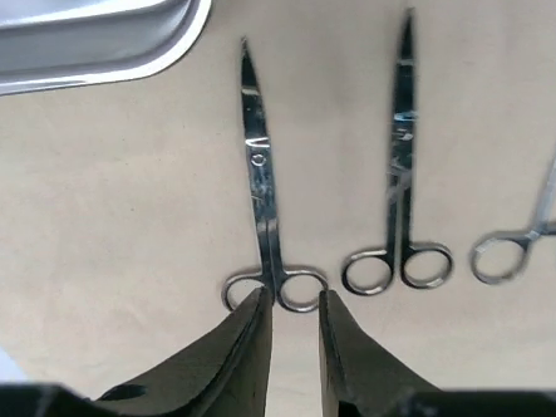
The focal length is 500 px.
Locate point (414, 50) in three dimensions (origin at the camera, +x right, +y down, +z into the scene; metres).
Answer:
(0.050, -0.057, 0.179)

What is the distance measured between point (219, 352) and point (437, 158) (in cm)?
14.4

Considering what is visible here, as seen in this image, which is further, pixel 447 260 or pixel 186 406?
pixel 447 260

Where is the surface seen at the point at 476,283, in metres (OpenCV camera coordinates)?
(0.101, 0.038, 0.243)

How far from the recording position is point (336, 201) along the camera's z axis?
0.707 feet

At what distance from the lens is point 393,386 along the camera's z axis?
0.074 m

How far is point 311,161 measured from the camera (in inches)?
8.06

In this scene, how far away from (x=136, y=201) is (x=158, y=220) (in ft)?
0.042

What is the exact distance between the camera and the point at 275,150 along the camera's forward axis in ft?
0.662

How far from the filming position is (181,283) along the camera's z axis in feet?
0.794

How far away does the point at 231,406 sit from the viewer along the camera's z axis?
0.253ft

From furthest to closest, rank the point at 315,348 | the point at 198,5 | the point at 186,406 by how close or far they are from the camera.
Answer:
1. the point at 315,348
2. the point at 198,5
3. the point at 186,406

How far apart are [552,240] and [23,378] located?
29.3 cm

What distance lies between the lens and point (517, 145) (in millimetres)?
200

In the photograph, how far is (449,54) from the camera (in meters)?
0.180

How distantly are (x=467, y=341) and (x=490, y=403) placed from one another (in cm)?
26.3

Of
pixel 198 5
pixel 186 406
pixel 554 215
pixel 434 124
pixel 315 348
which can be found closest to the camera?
pixel 186 406

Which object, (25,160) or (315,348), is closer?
(25,160)

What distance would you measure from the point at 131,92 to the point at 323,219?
9.4cm

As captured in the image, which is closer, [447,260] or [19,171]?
[19,171]

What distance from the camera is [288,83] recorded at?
0.186m

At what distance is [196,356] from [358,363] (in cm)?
3.0

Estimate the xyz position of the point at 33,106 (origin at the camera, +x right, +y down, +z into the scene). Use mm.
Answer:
(-90, -38, 191)
